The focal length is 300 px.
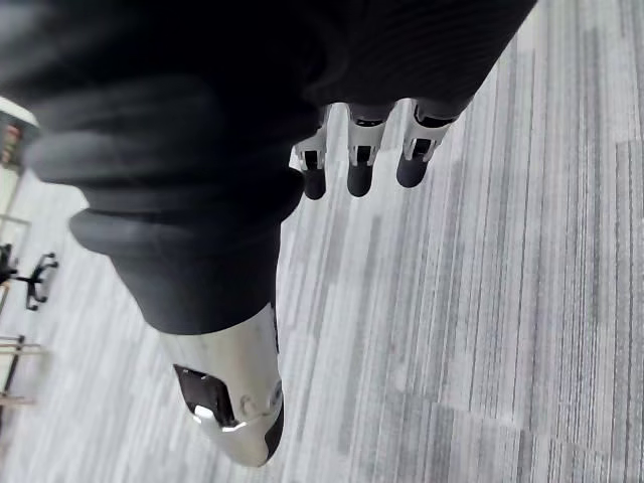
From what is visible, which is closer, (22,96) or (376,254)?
(22,96)

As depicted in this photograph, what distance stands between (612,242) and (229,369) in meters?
0.639

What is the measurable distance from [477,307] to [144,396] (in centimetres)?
134.4

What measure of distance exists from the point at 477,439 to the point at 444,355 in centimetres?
13.9

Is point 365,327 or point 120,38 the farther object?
point 365,327

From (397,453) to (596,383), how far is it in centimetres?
34.8

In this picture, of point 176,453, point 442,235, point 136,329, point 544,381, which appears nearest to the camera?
point 544,381

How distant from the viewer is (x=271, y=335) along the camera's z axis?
0.251 feet

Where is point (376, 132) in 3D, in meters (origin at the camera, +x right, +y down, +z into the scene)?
(0.030, -0.058, 0.147)

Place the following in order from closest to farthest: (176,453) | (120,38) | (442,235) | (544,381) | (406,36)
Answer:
(120,38)
(406,36)
(544,381)
(442,235)
(176,453)

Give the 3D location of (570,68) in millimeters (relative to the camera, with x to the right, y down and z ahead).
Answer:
(497, -358, 580)

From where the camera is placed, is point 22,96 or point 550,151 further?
point 550,151

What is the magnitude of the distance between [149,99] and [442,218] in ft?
2.260

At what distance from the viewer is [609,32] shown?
0.549m

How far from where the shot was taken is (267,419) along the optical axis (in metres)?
0.084

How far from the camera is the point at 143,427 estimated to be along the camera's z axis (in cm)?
122.7

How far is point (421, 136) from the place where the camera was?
0.439 feet

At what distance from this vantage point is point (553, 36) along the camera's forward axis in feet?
2.017

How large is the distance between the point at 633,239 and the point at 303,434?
0.747 metres

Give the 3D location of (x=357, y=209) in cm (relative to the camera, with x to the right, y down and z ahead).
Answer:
(11.9, -11.9, 83.0)

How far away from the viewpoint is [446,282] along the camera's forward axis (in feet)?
2.022

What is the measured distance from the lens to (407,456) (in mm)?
568

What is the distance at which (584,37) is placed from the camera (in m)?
0.576
